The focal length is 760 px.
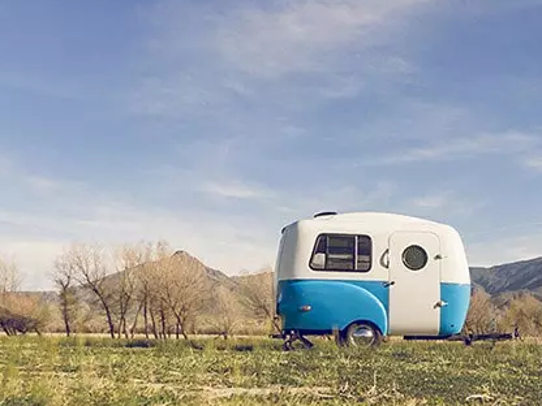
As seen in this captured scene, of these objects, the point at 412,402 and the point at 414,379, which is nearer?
the point at 412,402

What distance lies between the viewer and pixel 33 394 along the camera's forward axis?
8.41 meters

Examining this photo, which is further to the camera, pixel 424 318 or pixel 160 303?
pixel 160 303

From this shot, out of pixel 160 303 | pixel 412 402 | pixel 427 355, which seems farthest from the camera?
pixel 160 303

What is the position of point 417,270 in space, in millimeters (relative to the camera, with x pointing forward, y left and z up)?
(21645, -4274, -1957)

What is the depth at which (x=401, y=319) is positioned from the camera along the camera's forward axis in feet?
71.0

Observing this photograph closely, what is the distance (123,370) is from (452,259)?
36.8 ft

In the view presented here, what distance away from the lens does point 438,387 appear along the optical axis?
463 inches

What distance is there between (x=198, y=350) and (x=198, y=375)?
7693 mm

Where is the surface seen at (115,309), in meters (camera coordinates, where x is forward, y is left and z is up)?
(47.50, 8.88, -6.28)

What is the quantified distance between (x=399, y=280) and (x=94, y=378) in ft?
35.6

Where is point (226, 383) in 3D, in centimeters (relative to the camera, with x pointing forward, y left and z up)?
(1225, 62, -281)

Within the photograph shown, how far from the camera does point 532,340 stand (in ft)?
115

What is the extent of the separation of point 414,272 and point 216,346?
6342 mm

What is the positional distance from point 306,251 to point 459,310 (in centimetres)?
508

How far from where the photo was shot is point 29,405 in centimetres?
807

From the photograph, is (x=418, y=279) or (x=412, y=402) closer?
(x=412, y=402)

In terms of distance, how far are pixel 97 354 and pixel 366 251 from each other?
7.51 metres

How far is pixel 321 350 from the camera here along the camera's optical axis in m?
20.1

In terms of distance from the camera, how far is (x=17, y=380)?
10345 mm

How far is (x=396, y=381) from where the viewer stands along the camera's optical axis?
12531mm

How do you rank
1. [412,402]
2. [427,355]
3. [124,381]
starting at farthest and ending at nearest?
[427,355] → [124,381] → [412,402]

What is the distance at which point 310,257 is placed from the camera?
21388 millimetres
